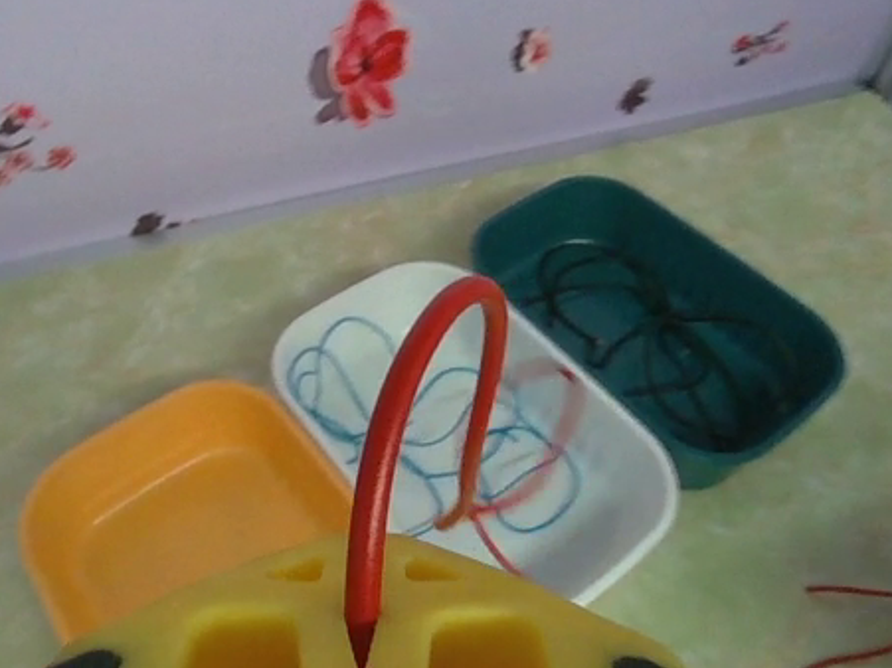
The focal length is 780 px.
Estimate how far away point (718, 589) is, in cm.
46.4
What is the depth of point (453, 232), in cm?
66.9
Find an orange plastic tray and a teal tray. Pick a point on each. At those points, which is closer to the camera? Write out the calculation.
Orange plastic tray: at (206, 483), depth ≈ 50.3 cm
Teal tray: at (720, 362), depth ≈ 56.8 cm
Depths: 50.3 < 56.8
Closer: orange plastic tray
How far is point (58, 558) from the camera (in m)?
0.446
